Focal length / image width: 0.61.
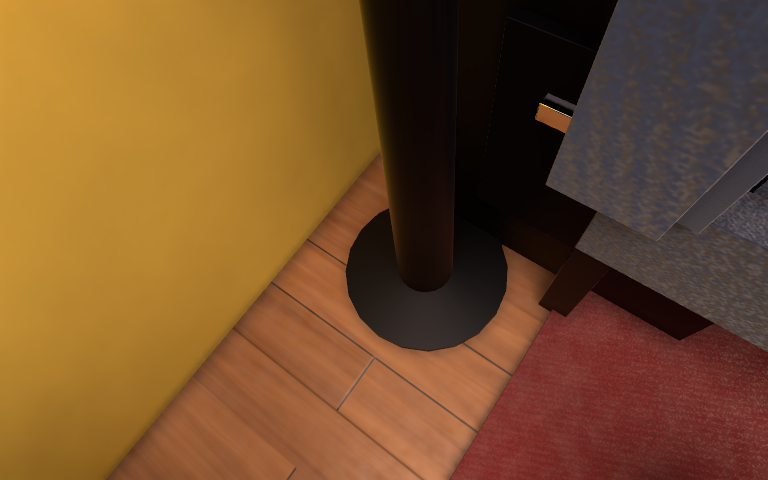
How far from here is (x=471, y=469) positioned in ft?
2.859

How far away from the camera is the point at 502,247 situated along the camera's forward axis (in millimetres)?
1070

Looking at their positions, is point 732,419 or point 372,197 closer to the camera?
point 732,419

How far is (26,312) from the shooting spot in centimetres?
60.1

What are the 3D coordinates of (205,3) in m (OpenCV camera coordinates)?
(-0.221, -0.293, 0.585)

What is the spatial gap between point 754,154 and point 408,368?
0.719 metres

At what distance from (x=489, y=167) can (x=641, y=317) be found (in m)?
0.455

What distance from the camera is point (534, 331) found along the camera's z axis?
0.984 meters

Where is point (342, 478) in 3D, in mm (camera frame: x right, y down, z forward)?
(-79, 457, 905)

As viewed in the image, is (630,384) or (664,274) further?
(630,384)

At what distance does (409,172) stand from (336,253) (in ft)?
1.742

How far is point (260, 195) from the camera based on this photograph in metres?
0.885

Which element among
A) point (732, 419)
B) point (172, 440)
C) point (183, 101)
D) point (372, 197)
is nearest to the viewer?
point (183, 101)

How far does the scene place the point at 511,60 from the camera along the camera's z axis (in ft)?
1.951

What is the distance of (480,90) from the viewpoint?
706 mm

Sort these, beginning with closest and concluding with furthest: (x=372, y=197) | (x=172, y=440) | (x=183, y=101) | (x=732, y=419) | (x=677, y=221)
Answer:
(x=677, y=221)
(x=183, y=101)
(x=732, y=419)
(x=172, y=440)
(x=372, y=197)

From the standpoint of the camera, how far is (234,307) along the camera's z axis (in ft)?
3.330

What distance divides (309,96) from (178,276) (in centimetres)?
39.1

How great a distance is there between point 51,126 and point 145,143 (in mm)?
118

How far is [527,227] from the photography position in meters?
0.941

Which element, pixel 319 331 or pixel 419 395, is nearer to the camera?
pixel 419 395

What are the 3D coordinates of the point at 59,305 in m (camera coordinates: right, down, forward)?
(-0.437, 0.088, 0.637)

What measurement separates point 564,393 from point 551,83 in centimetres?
60.4
